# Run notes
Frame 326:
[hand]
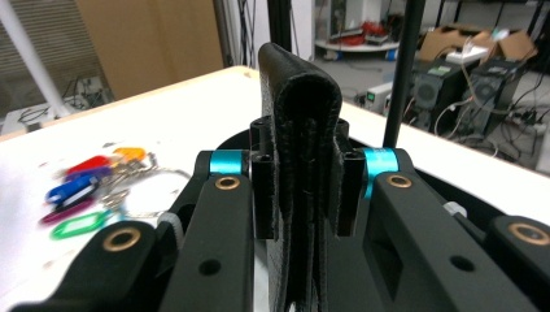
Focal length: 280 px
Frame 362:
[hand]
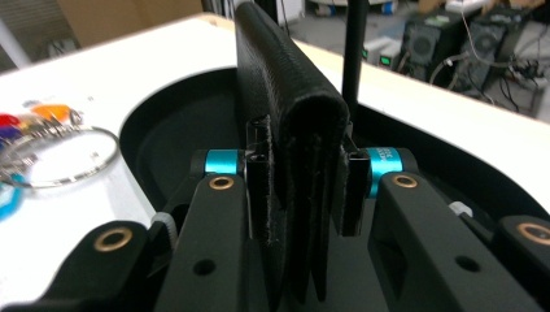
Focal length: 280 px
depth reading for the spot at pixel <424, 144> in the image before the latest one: 14.2 inches.
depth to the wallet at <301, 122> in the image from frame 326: 3.5 inches.
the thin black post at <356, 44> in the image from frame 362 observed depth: 6.5 inches.
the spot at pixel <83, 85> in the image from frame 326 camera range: 86.2 inches.
